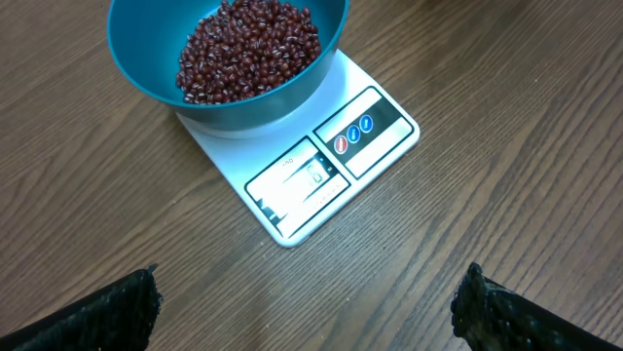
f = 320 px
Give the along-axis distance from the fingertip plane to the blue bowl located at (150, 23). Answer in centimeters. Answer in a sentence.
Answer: The remaining forward travel before the fingers are even with the blue bowl located at (150, 23) is 20.5 cm.
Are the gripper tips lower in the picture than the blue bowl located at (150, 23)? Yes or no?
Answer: Yes.
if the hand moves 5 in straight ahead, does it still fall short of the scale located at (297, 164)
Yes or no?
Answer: yes
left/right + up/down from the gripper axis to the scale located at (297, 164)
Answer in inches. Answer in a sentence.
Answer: Move the gripper 0.5 in to the left and 1.3 in down.
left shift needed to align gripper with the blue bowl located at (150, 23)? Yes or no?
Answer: yes
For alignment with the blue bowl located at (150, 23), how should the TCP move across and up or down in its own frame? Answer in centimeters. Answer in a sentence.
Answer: Move the gripper 12.9 cm to the left and 7.2 cm up.
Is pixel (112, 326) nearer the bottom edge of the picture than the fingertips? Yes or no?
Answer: Yes.
